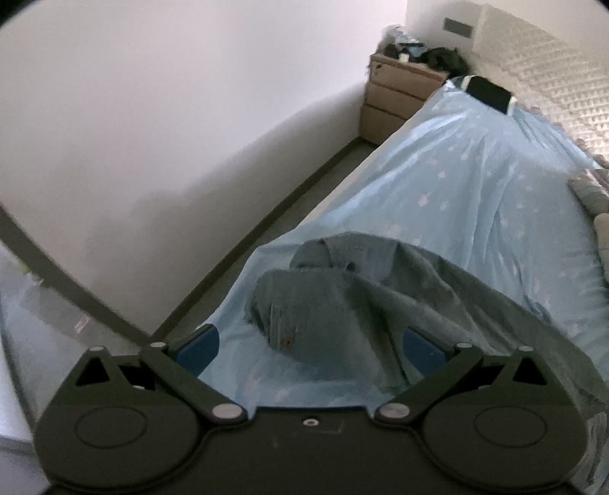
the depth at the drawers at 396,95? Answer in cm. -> 123.5cm
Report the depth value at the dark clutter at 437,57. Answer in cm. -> 103.4cm
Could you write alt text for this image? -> A gripper reaches toward a crumpled grey garment on a bed with light blue bedding.
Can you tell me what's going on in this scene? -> A dark two-fingered gripper is held over a bed covered in light blue patterned bedding, with a rumpled grey garment lying near its fingers. Beyond the bed are a pale quilted headboard and a wooden bedside cabinet with items piled on top. A plain white wall fills much of the left side.
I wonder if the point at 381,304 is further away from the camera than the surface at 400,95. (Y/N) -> N
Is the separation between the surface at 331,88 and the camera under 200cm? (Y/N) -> Y
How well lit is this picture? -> Rather dim and uneven, with shadows on the wall.
